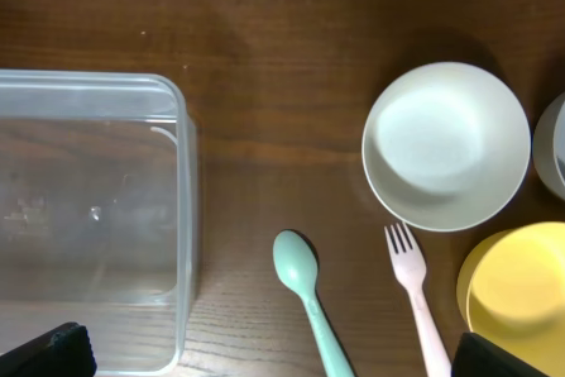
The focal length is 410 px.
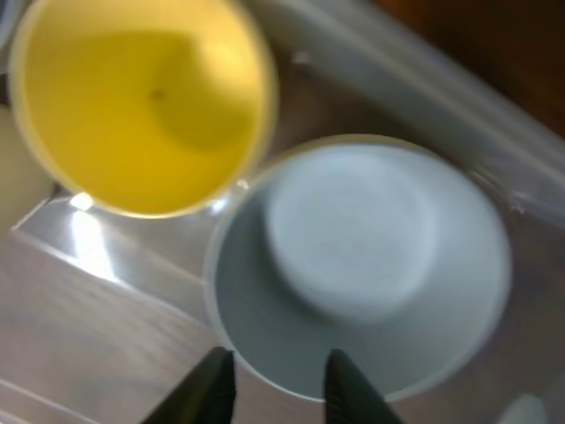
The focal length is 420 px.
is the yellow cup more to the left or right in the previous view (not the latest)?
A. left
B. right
B. right

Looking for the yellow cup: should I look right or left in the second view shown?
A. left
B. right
A. left

